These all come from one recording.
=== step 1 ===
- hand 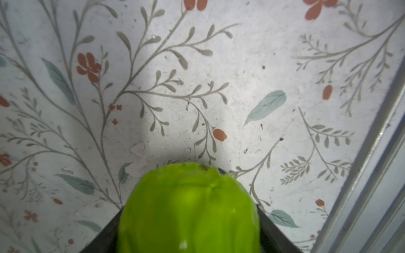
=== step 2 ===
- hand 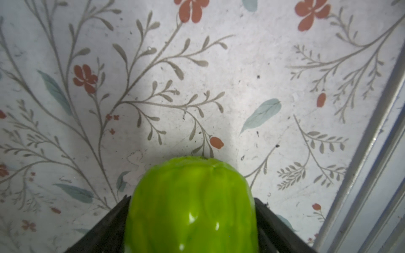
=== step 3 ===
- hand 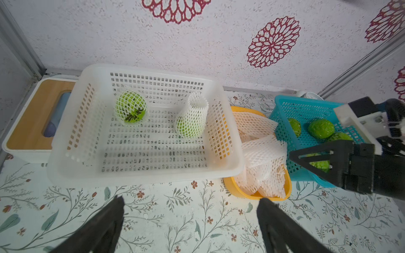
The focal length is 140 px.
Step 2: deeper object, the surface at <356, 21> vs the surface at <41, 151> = The surface at <41, 151>
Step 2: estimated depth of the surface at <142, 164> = 109 mm
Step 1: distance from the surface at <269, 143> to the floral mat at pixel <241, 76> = 50 mm
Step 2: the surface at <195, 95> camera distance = 91 mm
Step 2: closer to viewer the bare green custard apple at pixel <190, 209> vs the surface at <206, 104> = The bare green custard apple at pixel <190, 209>
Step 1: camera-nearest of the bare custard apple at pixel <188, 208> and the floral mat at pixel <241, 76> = The bare custard apple
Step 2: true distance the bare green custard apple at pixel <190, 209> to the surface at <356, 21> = 127 mm
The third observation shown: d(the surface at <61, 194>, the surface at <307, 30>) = 777 mm
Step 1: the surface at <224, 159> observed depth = 108 mm
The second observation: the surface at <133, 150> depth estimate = 105 mm
